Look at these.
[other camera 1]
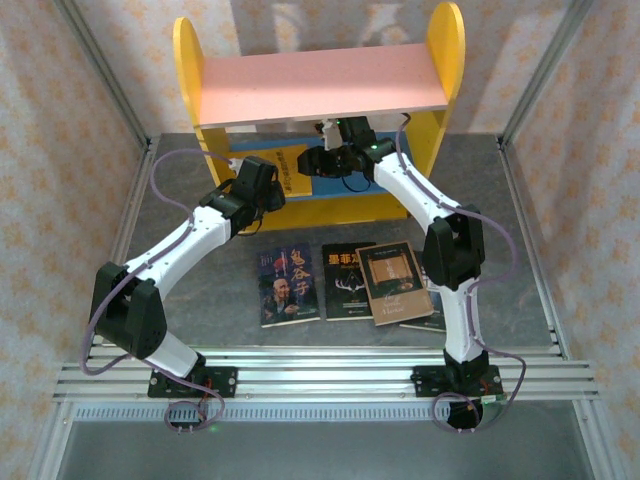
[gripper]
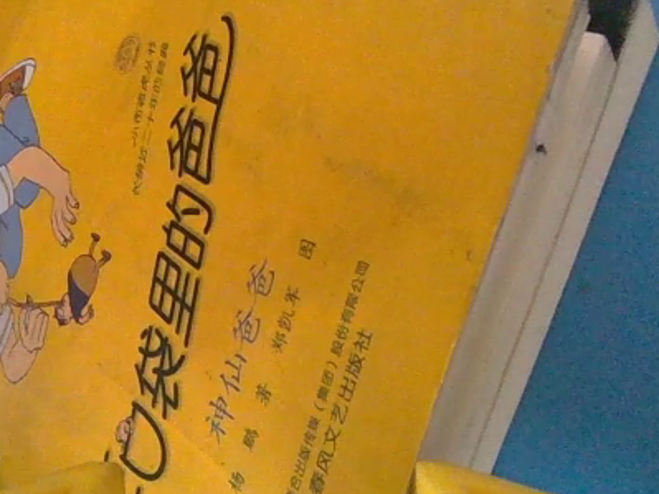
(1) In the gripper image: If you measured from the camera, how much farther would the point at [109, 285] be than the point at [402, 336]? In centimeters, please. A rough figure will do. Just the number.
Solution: 4
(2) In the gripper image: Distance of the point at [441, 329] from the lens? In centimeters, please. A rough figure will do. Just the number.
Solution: 9
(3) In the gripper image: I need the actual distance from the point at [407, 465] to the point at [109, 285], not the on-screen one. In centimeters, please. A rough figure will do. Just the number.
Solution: 8
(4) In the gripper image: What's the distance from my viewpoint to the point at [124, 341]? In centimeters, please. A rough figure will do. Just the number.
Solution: 13
